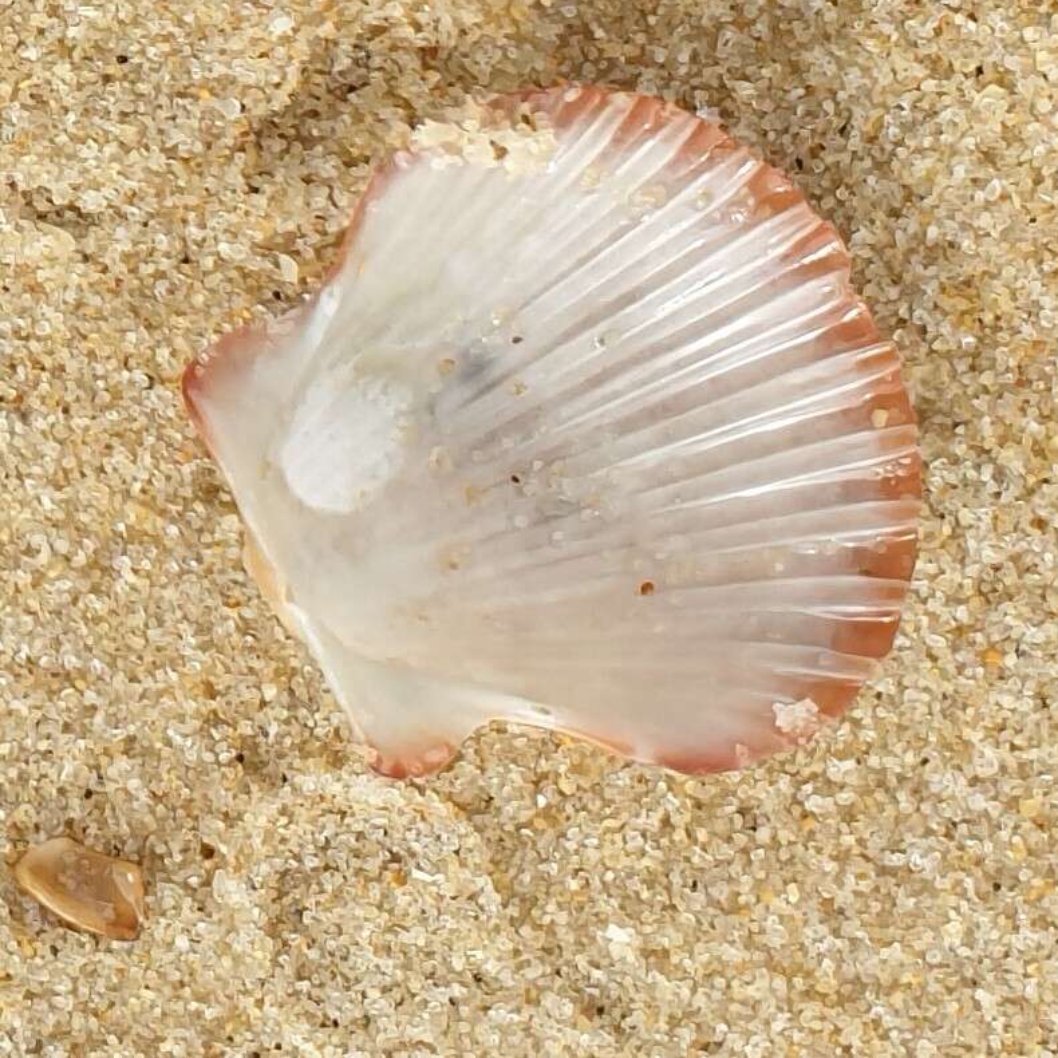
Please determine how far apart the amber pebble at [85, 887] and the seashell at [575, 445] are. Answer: ~0.035 m
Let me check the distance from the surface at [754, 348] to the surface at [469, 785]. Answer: ~0.027 m
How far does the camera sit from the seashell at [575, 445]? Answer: ~0.105 m
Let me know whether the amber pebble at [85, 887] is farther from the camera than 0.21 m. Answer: no
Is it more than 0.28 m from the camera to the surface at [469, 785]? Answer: no
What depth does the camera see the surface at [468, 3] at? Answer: ~0.111 m
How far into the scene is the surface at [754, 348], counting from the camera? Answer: ~0.104 m
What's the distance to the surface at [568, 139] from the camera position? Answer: ~0.105 m
